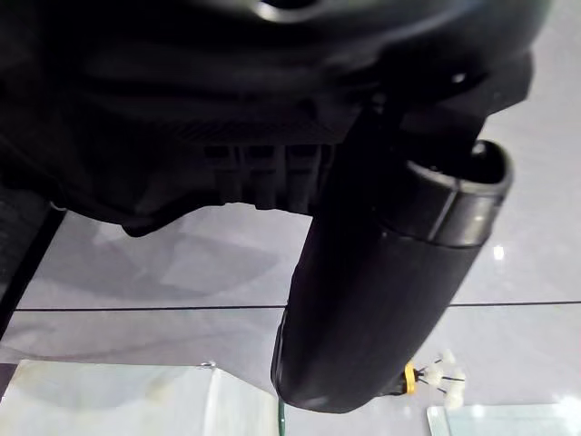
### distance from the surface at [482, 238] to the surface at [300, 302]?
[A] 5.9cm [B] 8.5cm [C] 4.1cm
C

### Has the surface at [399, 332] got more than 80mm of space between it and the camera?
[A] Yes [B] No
B

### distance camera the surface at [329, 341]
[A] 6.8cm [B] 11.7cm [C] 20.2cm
A

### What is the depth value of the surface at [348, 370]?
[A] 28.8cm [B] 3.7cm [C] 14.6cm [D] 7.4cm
D

